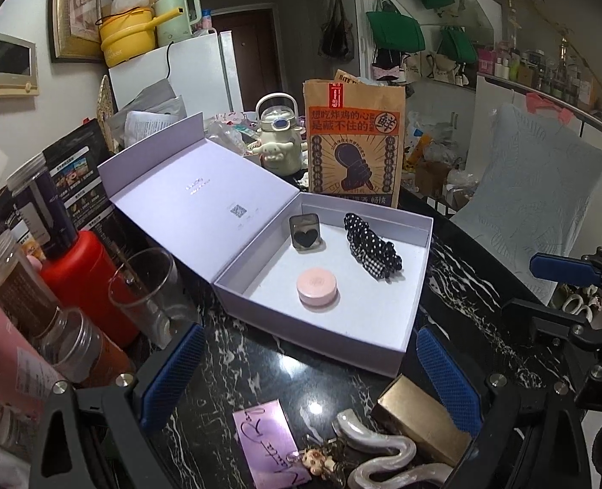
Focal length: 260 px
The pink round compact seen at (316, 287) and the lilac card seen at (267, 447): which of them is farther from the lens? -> pink round compact
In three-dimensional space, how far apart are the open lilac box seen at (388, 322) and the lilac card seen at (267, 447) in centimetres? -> 19.3
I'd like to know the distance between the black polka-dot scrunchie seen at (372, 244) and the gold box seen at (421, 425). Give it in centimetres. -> 23.1
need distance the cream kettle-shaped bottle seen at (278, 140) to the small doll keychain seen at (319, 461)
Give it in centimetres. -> 56.0
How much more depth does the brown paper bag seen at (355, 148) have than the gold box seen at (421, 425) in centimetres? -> 22.2
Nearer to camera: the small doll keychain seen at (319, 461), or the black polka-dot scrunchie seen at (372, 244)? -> small doll keychain
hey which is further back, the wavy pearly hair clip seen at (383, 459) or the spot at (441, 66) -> spot at (441, 66)
